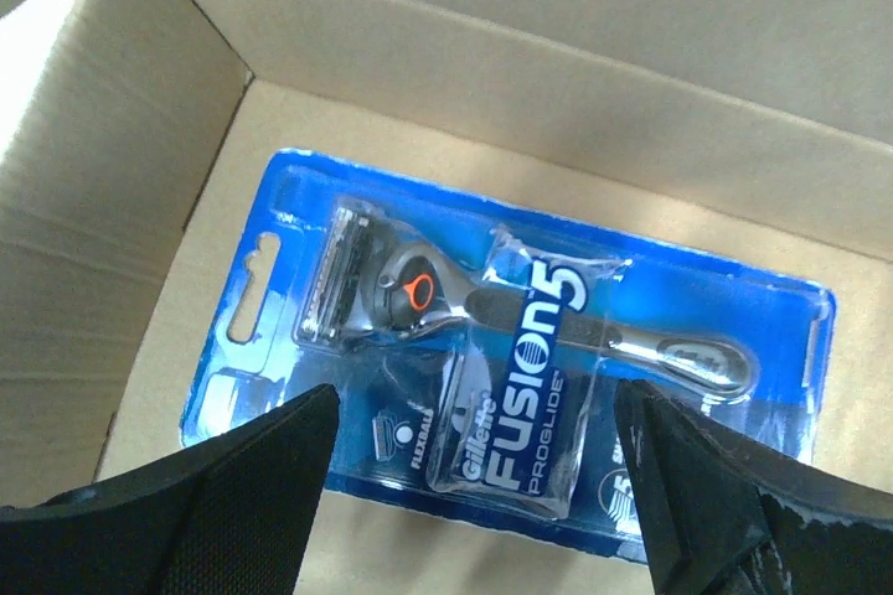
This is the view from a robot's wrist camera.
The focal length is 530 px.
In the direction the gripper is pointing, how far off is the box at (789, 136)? 4.1 centimetres.
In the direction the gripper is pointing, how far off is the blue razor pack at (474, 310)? 2.4 centimetres.
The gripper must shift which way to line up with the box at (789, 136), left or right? Right.
